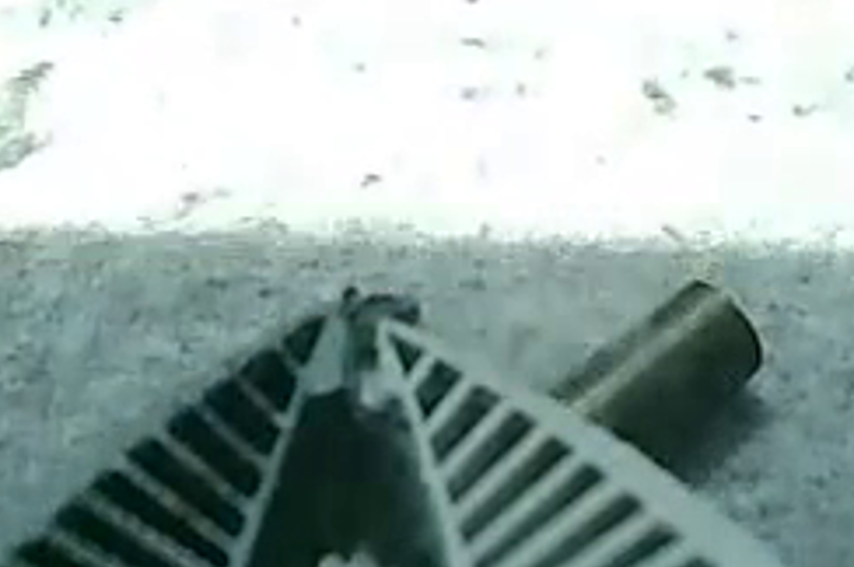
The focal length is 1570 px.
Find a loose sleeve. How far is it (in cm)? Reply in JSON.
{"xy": [673, 355], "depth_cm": 23.7}
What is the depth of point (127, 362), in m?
0.255
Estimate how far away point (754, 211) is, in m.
0.275
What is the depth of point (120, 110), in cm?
29.4
